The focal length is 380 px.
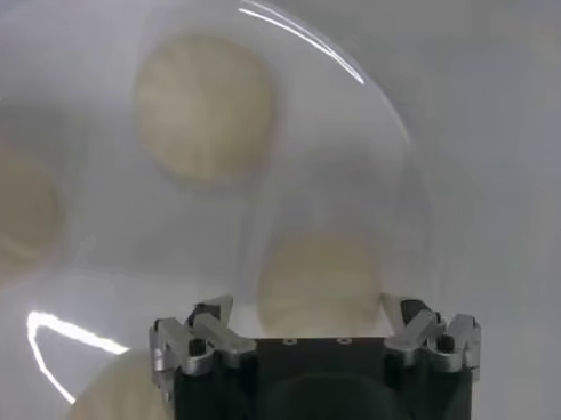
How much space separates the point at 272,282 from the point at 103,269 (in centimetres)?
9.9

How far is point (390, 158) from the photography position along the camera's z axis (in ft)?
0.782

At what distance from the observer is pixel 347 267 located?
0.257 meters

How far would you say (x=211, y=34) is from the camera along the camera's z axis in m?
0.220

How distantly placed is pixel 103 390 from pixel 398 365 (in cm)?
17.1

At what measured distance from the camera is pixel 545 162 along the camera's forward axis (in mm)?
269

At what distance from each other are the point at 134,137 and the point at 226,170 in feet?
0.184

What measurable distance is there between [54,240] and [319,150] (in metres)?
0.163

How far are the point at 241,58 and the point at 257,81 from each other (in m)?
0.016

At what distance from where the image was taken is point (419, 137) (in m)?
0.256

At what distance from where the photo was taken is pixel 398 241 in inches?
9.64

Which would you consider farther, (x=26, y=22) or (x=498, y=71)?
(x=498, y=71)

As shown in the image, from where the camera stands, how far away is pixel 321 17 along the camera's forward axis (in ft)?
0.818

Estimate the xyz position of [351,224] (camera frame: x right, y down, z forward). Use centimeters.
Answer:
(4.6, 0.9, 24.2)

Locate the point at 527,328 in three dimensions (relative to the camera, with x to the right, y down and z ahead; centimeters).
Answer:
(17.8, 8.5, 26.5)

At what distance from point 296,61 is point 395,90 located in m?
0.075

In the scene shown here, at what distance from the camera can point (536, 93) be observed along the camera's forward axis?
0.270m

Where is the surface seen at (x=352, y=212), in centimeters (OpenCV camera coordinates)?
(4.6, 0.2, 24.2)

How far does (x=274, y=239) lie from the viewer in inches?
9.29
